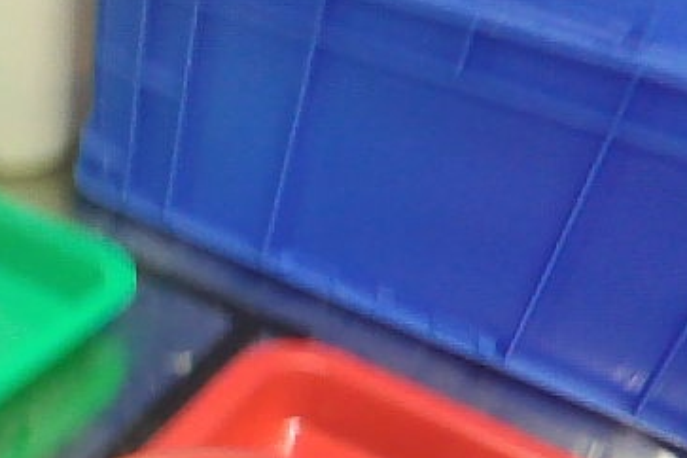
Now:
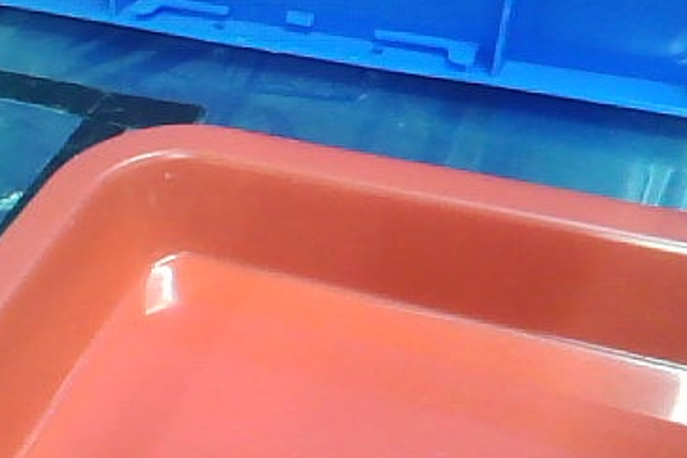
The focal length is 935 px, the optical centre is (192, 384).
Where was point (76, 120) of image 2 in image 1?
[228, 322]
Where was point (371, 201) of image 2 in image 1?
[429, 423]
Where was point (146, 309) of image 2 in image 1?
[273, 455]
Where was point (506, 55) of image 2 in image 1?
[513, 352]
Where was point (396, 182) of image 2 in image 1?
[445, 416]
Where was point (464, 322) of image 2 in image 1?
out of view
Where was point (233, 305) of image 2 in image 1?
out of view
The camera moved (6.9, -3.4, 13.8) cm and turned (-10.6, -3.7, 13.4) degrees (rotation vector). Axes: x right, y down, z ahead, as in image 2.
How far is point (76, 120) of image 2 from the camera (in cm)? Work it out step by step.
Match in image 1: (228, 322)
Lens distortion: small
With the camera's turn undone = (228, 322) rotated by (10.6, 3.7, -13.4) degrees = (254, 131)
Disparity in x = 254 - 76 = 178 px
Pixels from centre = 254 - 192 = 62 px
Depth = (focal length * move right - pixels from centre * move ahead) / disparity = (935 * 6.9 - 62 * 13.8) / 178 = (6451.5 - 855.6) / 178 = 5595.9 / 178 = 31.4 cm
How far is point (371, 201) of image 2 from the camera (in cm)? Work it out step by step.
Match in image 1: (429, 423)
Lens distortion: small
With the camera's turn undone = (429, 423) rotated by (10.6, 3.7, -13.4) degrees = (480, 184)
Disparity in x = 480 - 371 = 109 px
Pixels from centre = 480 - 192 = 288 px
Depth = (focal length * move right - pixels from centre * move ahead) / disparity = (935 * 6.9 - 288 * 13.8) / 109 = (6451.5 - 3974.4) / 109 = 2477.1 / 109 = 22.7 cm
